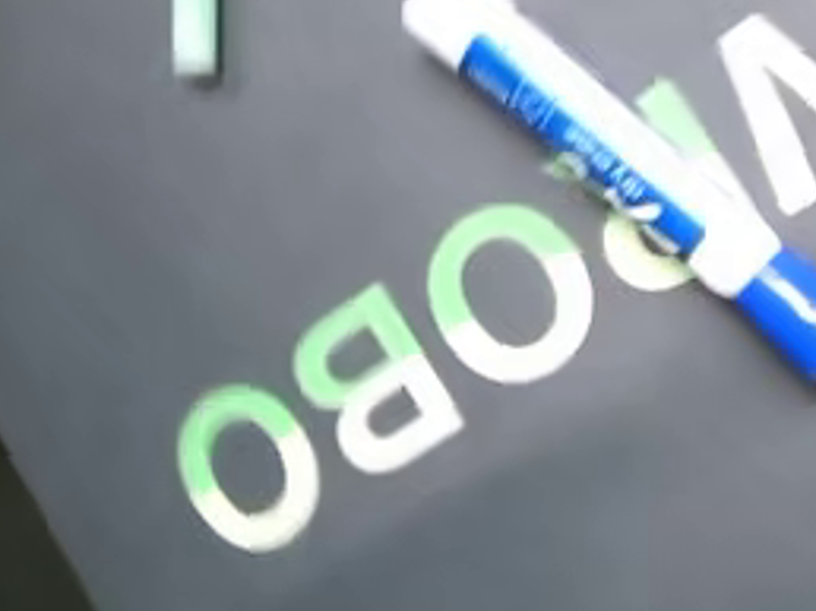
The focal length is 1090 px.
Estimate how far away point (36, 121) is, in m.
0.28
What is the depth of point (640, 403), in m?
0.24
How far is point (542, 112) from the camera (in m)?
0.22
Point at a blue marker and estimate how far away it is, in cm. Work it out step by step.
Pixel: (640, 166)
Edges: (618, 207), (671, 144)
Size in the image = sqrt((671 - 618)**2 + (207 - 144)**2) = 82 px
Actual size ~ 1.6 cm
Distance from the camera = focal length * actual size / size in the image = 1090 * 1.6 / 82 = 21.3 cm
